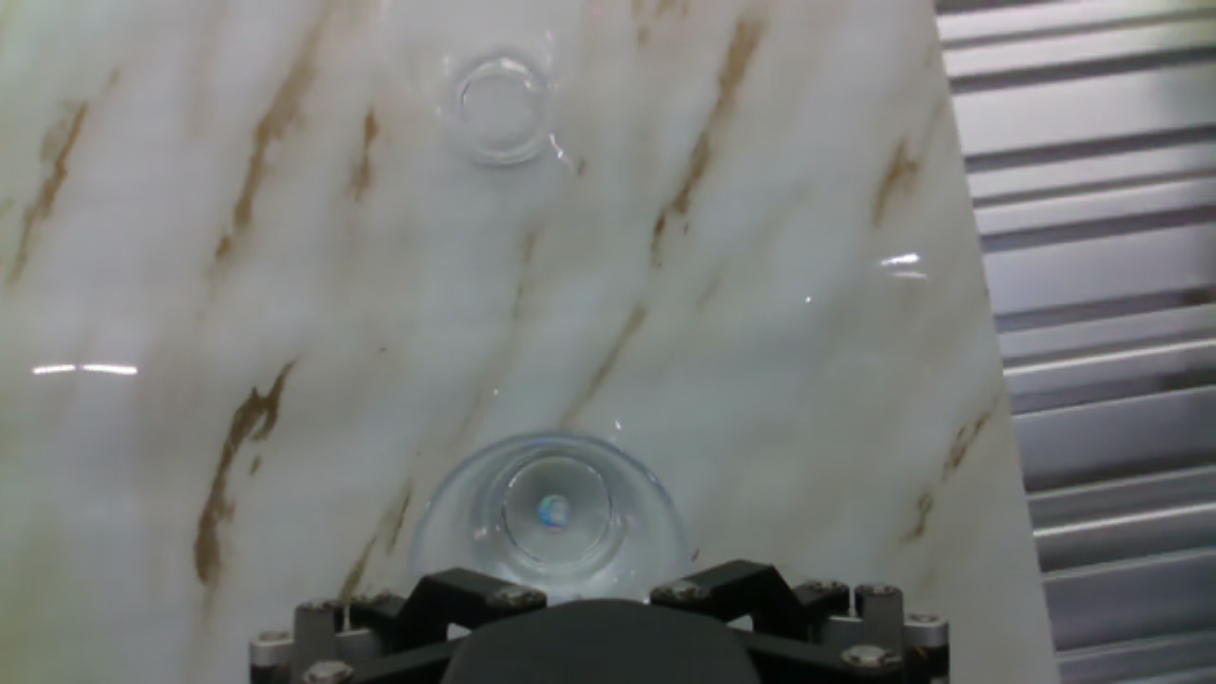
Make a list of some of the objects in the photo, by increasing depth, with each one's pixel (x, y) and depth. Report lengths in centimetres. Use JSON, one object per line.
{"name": "clear glass cup", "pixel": [563, 515], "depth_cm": 39.3}
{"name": "clear glass cup", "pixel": [498, 109], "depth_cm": 41.3}

